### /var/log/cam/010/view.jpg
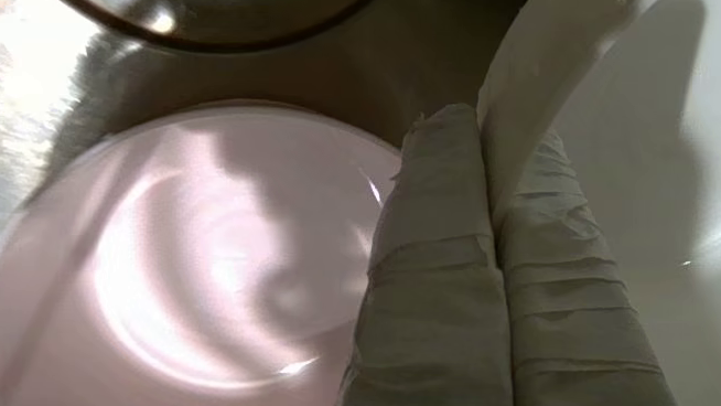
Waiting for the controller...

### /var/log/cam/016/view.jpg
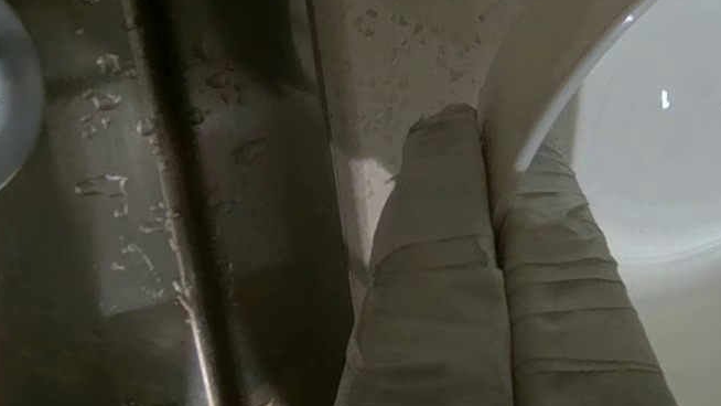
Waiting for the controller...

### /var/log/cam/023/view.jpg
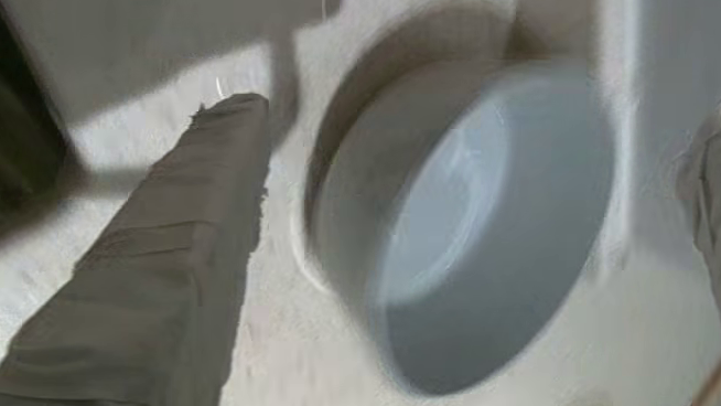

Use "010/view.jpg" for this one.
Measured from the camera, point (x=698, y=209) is 18.6 centimetres away.
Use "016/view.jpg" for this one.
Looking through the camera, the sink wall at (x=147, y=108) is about 38.2 centimetres away.
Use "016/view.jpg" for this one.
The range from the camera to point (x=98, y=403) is 40.9 centimetres.
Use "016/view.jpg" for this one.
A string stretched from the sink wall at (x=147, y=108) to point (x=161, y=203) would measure 5.2 centimetres.
